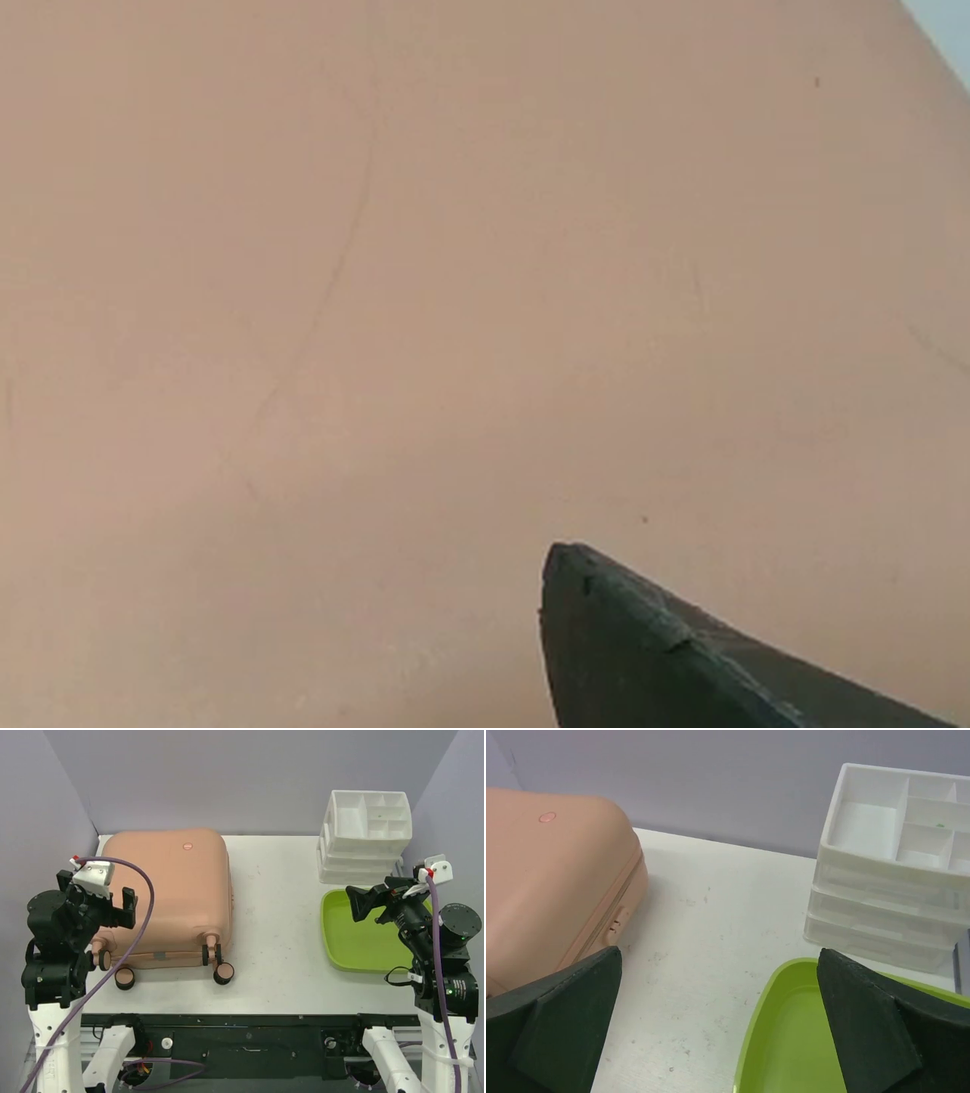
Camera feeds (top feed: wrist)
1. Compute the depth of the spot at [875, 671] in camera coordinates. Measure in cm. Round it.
27
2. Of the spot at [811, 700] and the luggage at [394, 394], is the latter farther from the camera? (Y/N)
Y
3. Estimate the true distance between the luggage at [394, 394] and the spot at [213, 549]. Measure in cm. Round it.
6
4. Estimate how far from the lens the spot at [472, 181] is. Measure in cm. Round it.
32
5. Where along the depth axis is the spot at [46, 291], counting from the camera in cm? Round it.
31
